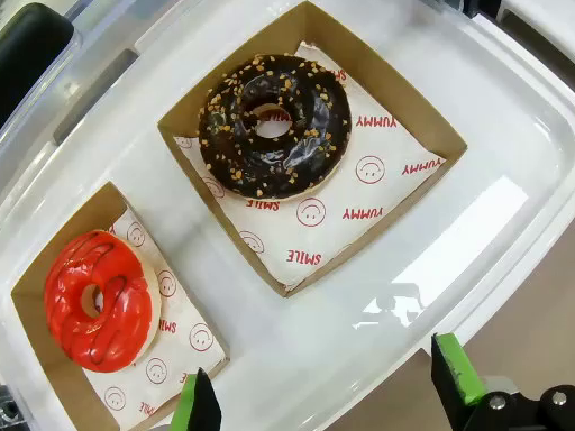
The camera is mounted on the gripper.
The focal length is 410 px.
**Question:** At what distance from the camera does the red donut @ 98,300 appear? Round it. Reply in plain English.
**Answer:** The red donut @ 98,300 sits about 0.24 m away.

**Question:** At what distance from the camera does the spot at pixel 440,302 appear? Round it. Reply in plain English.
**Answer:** Estimated at 0.22 m.

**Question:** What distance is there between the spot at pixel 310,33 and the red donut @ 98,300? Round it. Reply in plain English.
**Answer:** Around 0.22 m, point to point.

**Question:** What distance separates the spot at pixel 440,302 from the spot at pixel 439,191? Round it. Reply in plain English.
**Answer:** That's roughly 0.07 m.

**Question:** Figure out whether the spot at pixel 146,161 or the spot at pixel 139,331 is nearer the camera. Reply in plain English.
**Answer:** The spot at pixel 139,331 sits closer.

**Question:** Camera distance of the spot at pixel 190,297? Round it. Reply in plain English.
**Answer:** 0.24 m.

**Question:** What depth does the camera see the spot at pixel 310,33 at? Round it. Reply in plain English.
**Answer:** Maybe 0.25 m.

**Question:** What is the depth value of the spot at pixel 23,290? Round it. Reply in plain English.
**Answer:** 0.26 m, roughly.

